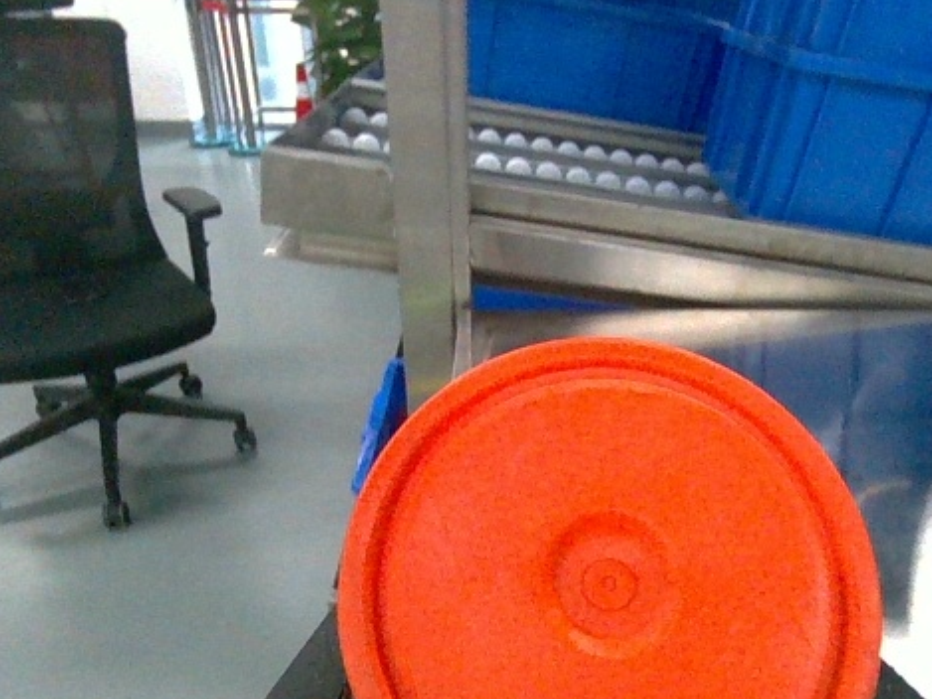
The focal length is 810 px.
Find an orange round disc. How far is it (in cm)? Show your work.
Pixel: (611, 600)
Endpoints: (341, 593), (878, 631)
Size in the image = √((878 − 341)² + (631 − 593)²) = 538 px
Real size ≈ 4.5 cm
Distance from the camera = focal length × real size / size in the image = 810 × 4.5 / 538 = 6.8 cm
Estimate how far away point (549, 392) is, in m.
0.07
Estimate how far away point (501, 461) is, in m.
0.07
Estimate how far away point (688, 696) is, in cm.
6.7
